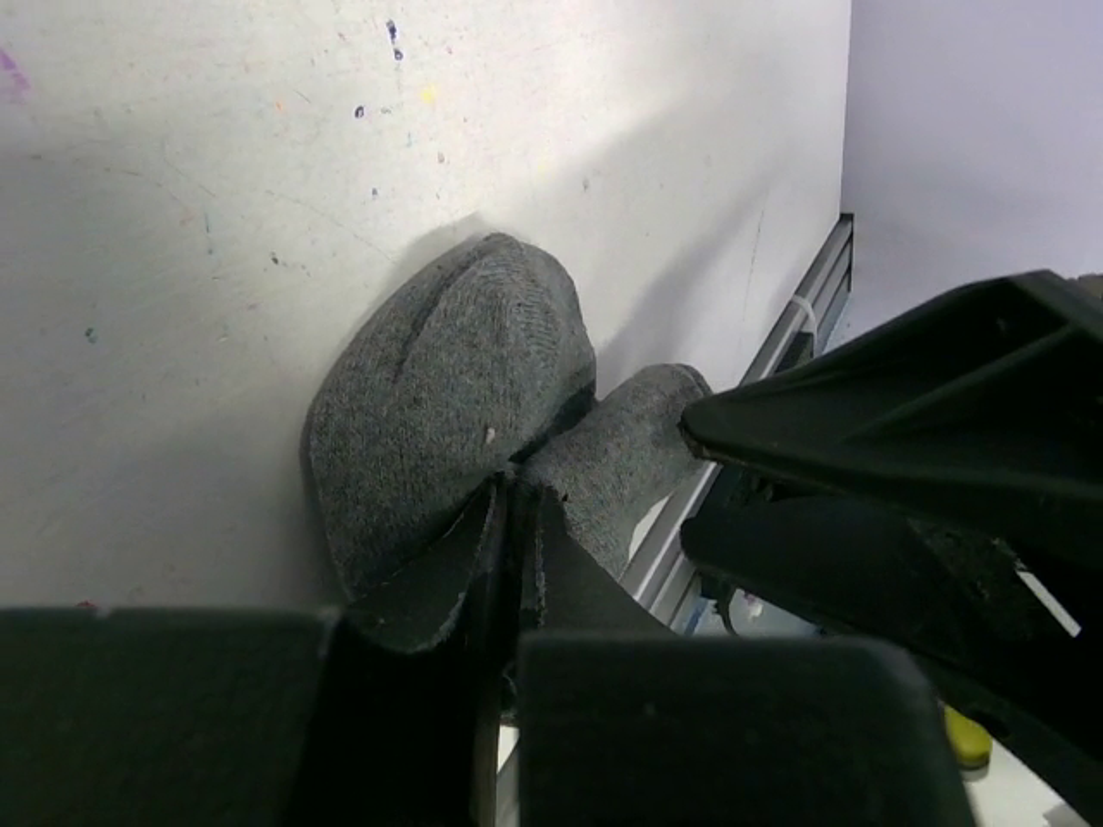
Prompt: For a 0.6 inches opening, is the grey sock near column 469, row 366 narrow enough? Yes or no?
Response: No.

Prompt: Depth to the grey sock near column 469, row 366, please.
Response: Approximately 4.9 inches.

